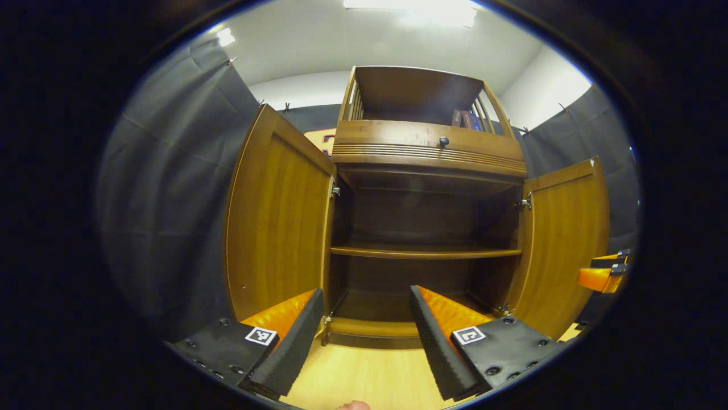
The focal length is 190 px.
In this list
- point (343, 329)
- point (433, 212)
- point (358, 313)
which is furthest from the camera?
point (433, 212)

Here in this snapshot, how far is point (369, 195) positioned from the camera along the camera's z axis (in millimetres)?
772

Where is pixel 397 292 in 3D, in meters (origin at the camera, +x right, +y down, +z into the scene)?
(0.158, 0.434, 0.737)

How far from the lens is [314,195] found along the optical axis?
1.175 feet

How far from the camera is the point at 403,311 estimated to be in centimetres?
57.8

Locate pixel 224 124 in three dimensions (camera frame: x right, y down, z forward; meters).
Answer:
(-0.767, -0.524, 0.688)

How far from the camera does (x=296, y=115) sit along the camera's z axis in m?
1.129

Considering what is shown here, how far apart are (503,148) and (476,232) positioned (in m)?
0.462

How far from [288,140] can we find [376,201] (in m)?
0.558

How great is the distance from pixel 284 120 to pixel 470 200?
2.647 feet

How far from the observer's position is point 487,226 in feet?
2.021

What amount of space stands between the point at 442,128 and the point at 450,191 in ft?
1.003

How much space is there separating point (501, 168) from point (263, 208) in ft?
1.859

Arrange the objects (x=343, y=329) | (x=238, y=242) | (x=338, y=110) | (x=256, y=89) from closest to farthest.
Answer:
(x=238, y=242) → (x=343, y=329) → (x=338, y=110) → (x=256, y=89)

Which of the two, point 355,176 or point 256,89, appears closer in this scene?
point 355,176

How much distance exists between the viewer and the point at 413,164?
42.8 centimetres

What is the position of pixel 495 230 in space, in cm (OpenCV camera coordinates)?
(49.9, 9.4, 54.9)

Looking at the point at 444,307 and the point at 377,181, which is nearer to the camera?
the point at 444,307

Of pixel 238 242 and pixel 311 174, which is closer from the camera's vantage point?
pixel 238 242

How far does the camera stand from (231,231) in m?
0.158

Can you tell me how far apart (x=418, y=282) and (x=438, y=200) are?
1.406ft

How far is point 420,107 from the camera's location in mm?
797

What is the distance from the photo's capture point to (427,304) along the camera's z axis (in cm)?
10.8
